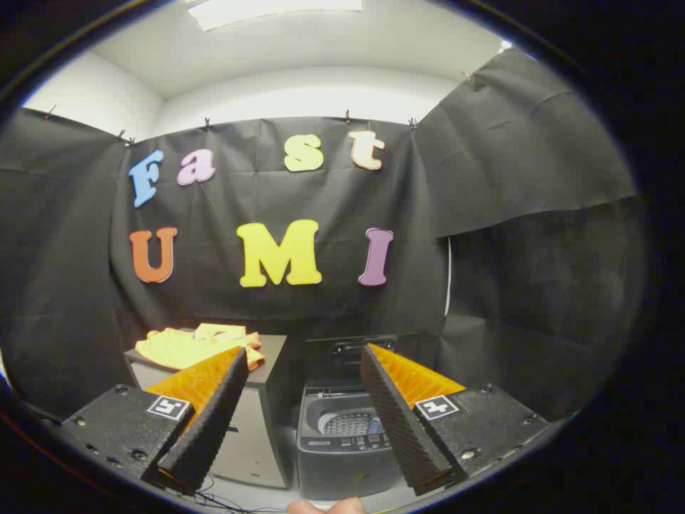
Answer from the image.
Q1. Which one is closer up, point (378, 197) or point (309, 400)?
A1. point (309, 400)

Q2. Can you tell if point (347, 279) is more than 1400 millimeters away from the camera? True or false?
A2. false

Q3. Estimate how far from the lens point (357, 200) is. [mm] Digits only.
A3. 1024

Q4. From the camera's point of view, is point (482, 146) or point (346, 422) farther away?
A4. point (482, 146)

